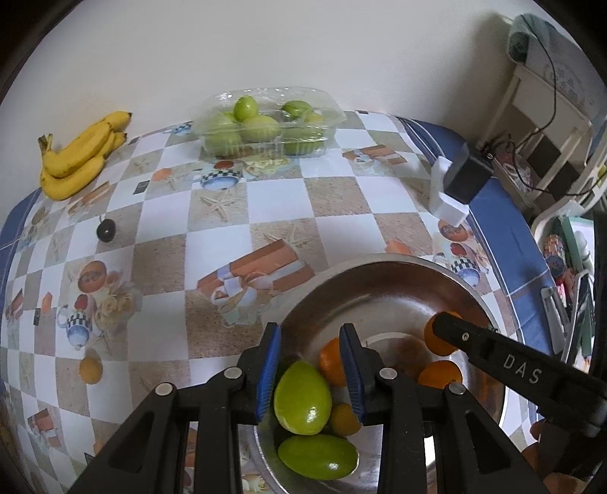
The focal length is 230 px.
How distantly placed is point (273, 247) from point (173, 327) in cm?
11.9

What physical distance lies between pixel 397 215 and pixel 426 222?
1.60 inches

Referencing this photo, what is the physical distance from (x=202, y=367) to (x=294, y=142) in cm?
26.0

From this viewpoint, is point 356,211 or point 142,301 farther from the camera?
point 356,211

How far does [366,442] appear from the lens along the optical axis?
0.147 metres

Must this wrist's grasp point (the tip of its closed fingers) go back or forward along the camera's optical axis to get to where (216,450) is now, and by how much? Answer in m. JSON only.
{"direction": "back", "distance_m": 0.089}

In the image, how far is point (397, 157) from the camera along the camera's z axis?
31.1 centimetres

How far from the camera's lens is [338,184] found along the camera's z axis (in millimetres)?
267

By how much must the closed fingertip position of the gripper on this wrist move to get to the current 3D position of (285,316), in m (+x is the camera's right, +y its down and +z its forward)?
(-0.015, -0.001, 0.028)

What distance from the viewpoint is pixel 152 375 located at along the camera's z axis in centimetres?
15.3

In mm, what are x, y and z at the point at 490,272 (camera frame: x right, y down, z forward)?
(237, 6, 234)

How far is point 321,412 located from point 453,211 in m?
0.265

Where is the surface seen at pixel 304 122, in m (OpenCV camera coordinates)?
(-0.004, -0.175, 0.242)

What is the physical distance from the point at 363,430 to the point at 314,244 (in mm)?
175

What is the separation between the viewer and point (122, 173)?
0.252m

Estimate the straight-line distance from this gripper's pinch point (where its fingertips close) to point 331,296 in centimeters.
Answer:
5.6

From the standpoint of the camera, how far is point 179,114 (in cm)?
30.2

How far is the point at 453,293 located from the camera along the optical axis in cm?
18.9

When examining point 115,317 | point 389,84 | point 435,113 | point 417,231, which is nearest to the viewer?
point 115,317

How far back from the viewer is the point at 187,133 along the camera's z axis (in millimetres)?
300

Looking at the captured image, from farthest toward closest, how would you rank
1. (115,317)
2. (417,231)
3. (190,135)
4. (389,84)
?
(389,84) → (190,135) → (417,231) → (115,317)

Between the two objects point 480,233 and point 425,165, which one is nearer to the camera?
point 480,233

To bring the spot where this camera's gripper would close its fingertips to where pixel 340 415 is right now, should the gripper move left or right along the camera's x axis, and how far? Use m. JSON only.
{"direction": "right", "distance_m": 0.023}

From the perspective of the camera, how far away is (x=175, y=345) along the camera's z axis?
0.168m

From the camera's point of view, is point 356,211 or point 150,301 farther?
point 356,211

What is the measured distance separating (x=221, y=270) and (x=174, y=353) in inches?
3.41

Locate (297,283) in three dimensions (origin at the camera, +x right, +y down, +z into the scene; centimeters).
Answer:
(-0.9, 1.4, 20.5)
